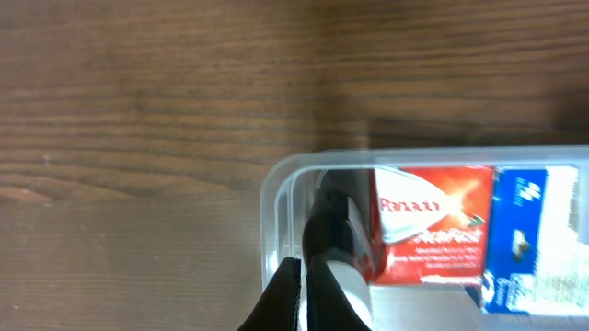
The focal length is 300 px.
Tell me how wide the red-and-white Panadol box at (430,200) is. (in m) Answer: 0.069
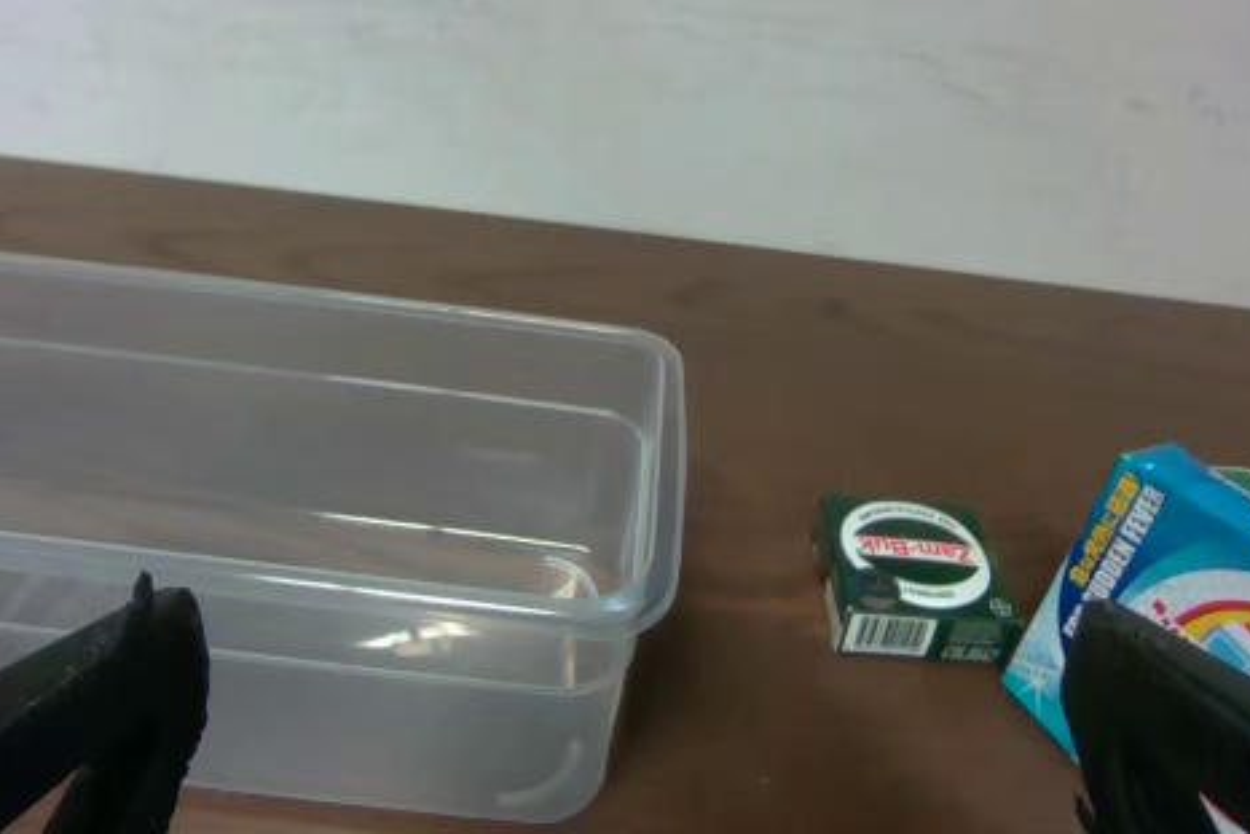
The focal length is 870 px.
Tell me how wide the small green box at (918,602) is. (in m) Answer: 0.067
